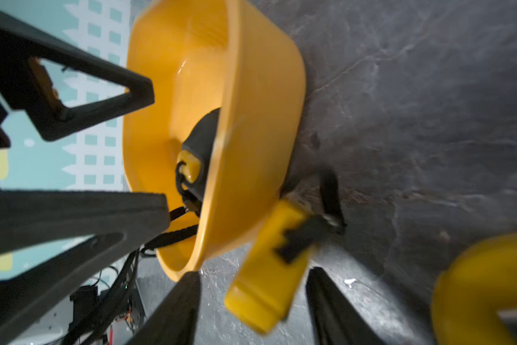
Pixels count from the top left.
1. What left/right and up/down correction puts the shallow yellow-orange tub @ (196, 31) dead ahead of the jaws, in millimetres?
left 57 and up 114
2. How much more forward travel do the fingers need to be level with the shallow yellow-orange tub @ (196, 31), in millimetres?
170
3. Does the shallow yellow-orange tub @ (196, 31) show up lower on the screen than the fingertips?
no
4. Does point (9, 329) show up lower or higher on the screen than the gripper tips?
lower
